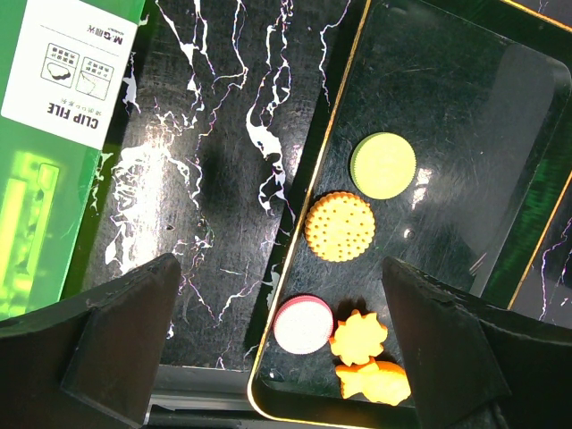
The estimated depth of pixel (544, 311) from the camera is 29.9 centimeters.
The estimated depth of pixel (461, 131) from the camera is 24.5 centimeters.
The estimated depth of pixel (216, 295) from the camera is 24.9 centimeters.
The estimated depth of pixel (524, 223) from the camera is 26.7 centimeters.
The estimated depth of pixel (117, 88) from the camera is 18.8 centimeters.
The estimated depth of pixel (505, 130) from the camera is 25.0 centimeters.
